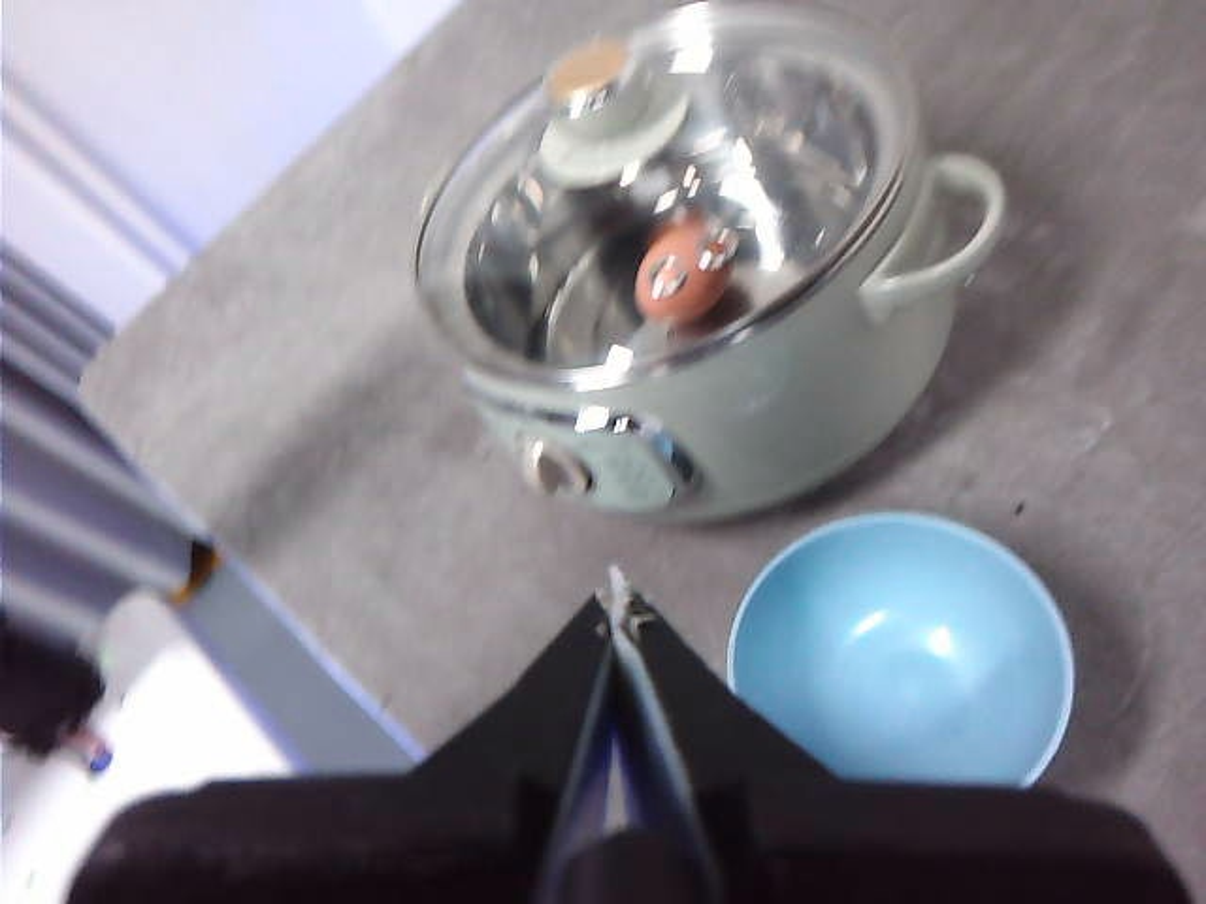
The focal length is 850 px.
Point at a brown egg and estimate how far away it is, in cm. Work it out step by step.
Location: (688, 258)
Edges: (667, 323), (701, 221)
Size in the image = √((701 − 667)² + (323 − 221)²) = 108 px
True size ≈ 4.2 cm
Depth = focal length × true size ÷ size in the image = 850 × 4.2 ÷ 108 = 33.1 cm
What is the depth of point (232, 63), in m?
1.39
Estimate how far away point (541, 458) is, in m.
0.38
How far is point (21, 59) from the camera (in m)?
1.22
